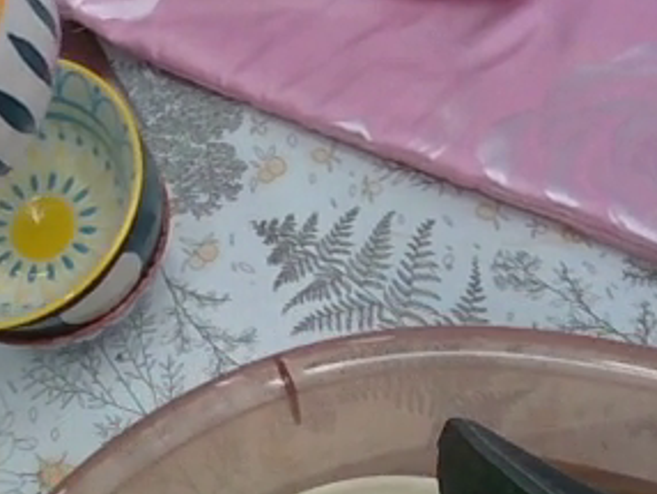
(1) As seen in the photo, which lies farther from the camera: point x=504, y=334 or point x=35, y=479?
Solution: Point x=35, y=479.
(2) Estimate, in the real 3D scene, the distance from point x=361, y=237 to point x=318, y=31.
Solution: 12.2 centimetres.
(3) point x=299, y=442 or point x=318, y=31 nearer to camera
Solution: Point x=299, y=442.
(4) Compute the depth of point x=607, y=343 in camera coordinates.
Solution: 26.5 centimetres.
(5) What's the distance between point x=543, y=148 and point x=35, y=479?
Solution: 28.9 centimetres.
(6) For this image, determine the depth of point x=361, y=237.
Solution: 45.8 centimetres.
(7) Say whether point x=543, y=148 is located less than 20 centimetres from the camera that shot this. (yes/no)
Solution: No.
